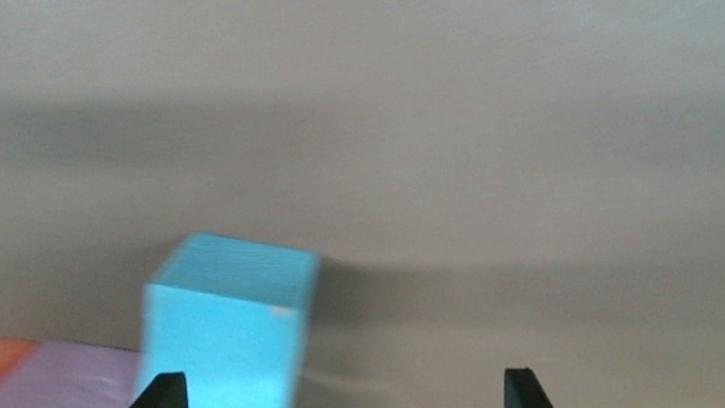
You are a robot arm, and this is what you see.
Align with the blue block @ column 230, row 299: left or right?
Left.
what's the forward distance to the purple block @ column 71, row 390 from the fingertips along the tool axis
Roughly 7.9cm ahead of the tips.
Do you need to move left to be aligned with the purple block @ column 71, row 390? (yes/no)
yes
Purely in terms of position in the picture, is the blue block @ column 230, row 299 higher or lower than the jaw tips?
The blue block @ column 230, row 299 is higher in the picture.
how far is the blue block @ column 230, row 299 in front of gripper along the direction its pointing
4.5cm or so.
